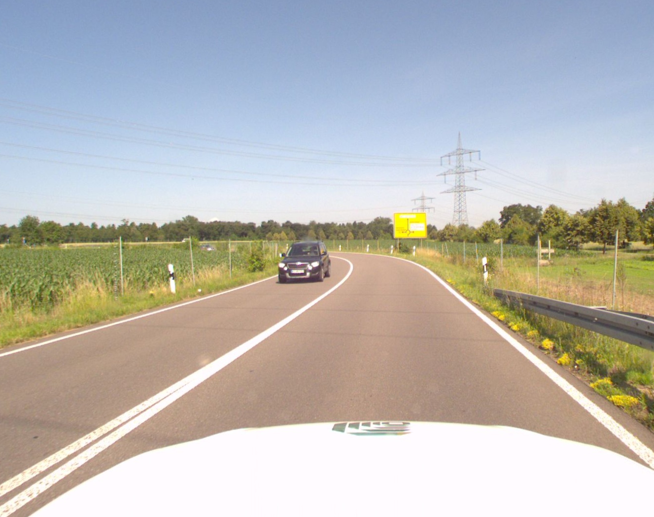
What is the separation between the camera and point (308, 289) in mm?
16213

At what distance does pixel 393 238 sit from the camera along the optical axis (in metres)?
49.2

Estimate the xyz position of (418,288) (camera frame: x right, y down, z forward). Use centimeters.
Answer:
(297, 92, 1512)

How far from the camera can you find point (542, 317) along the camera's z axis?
314 inches

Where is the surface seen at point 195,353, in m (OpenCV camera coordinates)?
(-1.80, 1.30, 6.91)

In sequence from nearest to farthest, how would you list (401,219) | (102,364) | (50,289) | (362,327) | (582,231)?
1. (102,364)
2. (362,327)
3. (50,289)
4. (401,219)
5. (582,231)

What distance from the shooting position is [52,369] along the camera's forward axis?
6.38m

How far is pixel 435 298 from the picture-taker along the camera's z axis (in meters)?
12.2

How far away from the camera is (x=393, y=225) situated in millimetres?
48771

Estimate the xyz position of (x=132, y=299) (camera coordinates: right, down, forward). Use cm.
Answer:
(-549, 114, 1425)

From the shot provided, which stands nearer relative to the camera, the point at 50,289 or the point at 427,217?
the point at 50,289

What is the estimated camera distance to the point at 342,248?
70.5 meters

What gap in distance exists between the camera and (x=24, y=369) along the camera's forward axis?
6436 millimetres

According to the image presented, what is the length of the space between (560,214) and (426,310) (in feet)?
248

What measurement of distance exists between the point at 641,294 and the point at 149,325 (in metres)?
21.2

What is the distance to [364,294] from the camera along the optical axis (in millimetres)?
13678

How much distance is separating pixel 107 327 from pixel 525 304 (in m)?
8.09

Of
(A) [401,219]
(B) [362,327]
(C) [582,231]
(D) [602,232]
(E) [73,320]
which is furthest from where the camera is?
(C) [582,231]

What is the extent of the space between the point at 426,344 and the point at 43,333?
22.5ft

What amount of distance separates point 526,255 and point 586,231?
24160 mm

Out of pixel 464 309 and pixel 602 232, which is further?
pixel 602 232

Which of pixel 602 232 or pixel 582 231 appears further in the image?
pixel 582 231

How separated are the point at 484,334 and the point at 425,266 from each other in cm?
1880
